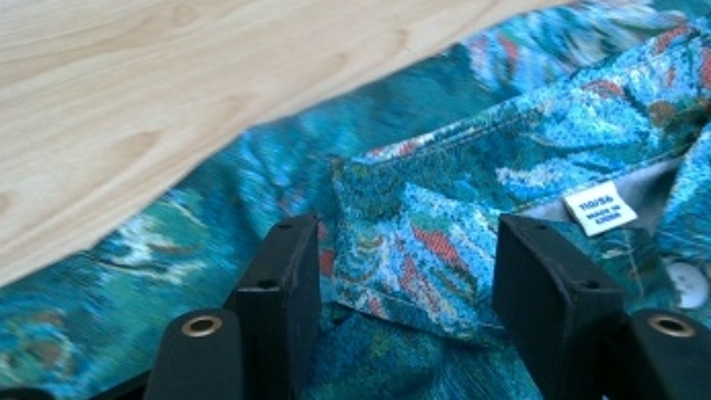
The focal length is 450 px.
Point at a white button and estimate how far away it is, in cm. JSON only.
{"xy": [689, 280], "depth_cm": 10.9}
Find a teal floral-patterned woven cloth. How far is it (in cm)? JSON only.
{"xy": [638, 78], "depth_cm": 13.7}
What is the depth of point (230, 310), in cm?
7.2
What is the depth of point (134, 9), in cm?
19.4
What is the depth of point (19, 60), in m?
0.172
